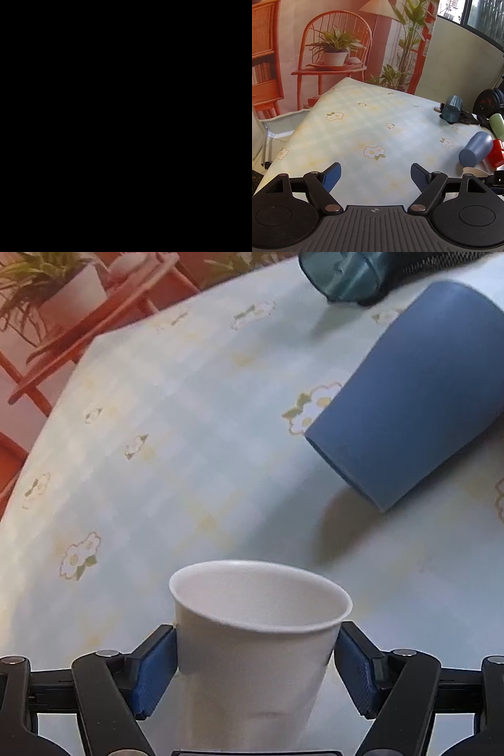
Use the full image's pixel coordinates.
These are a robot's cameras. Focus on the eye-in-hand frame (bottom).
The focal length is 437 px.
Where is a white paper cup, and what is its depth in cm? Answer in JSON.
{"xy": [256, 649], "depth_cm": 11.0}
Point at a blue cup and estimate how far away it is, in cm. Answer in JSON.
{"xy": [423, 387], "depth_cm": 16.3}
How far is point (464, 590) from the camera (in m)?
0.17
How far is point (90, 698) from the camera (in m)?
0.07
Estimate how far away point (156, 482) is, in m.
0.31
